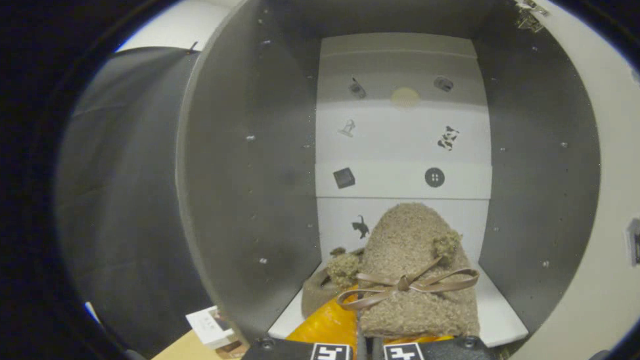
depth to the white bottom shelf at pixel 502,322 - 13.1 cm
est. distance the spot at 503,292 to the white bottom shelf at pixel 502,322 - 8.3 cm
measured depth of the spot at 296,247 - 33.4 cm
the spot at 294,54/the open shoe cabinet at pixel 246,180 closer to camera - the open shoe cabinet at pixel 246,180
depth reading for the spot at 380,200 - 39.0 cm
